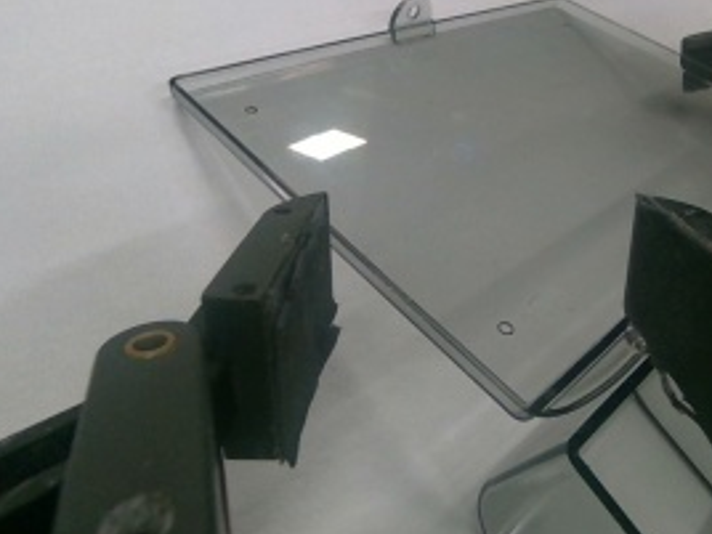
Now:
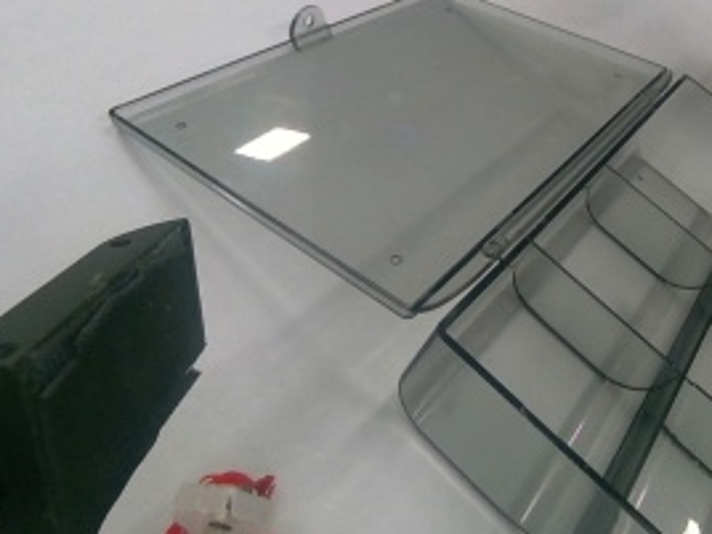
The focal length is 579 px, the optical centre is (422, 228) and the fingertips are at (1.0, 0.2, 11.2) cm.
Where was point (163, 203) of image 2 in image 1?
[214, 199]
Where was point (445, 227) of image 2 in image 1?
[545, 280]
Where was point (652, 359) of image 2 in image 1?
out of view
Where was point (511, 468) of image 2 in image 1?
out of view
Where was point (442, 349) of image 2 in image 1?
[562, 466]
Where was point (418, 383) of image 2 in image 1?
[504, 495]
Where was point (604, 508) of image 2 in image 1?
out of view
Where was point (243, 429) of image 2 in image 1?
[268, 520]
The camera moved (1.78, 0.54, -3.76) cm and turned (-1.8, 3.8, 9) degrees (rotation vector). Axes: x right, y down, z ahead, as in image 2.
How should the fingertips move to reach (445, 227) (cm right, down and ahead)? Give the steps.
Match in image 1: (545, 280)
Lens distortion: small
With the camera's turn undone = (545, 280) rotated by (1.8, -3.8, -9) degrees = (510, 245)
Parallax in x = 510 - 445 = 65 px
Pixels from centre = 510 - 422 = 88 px
Depth = (focal length * move right - pixels from centre * move ahead) / parallax = (579 * 1.78 - 88 * (-3.76)) / 65 = (1030.62 - (-330.88)) / 65 = 1361.5 / 65 = 20.9 cm
Right of the camera = (x - centre x) * depth / focal length = (445 - 422) * 20.9 / 579 = 0.8 cm
Down from the camera = (y - centre y) * depth / focal length = (227 - 228) * 20.9 / 579 = 0.0 cm
From the fingertips = (right, down, depth) - fingertips = (0.8, 0.0, 20.9) - (1.0, 0.2, 11.2) = (-0.2, -0.2, 9.7) cm
Between the fingers? no
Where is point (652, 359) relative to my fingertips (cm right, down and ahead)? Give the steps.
Match in image 1: out of view, so can't triangulate
Depth by eye: about 20.0 cm
Right of the camera = (x - centre x) * depth / focal length = (652 - 422) * 20.0 / 579 = 7.9 cm
Down from the camera = (y - centre y) * depth / focal length = (359 - 228) * 20.0 / 579 = 4.5 cm
From the fingertips = (right, down, depth) - fingertips = (7.9, 4.5, 20.0) - (1.0, 0.2, 11.2) = (6.9, 4.3, 8.8) cm
Between the fingers? no
